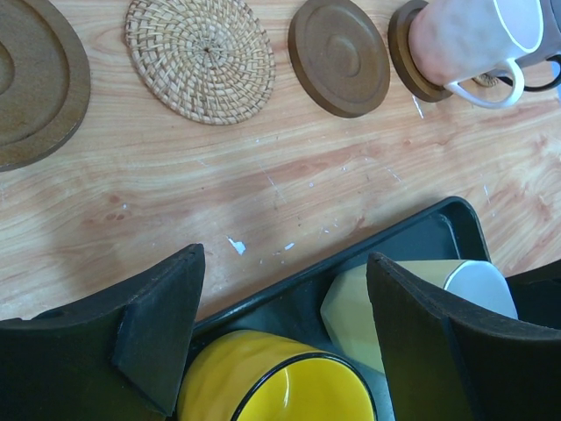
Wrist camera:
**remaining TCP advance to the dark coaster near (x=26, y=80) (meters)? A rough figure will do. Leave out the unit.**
0.08

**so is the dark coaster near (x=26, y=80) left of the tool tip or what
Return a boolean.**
True

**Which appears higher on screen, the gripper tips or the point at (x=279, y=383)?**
The gripper tips

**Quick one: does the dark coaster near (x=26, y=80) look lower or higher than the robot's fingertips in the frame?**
Higher

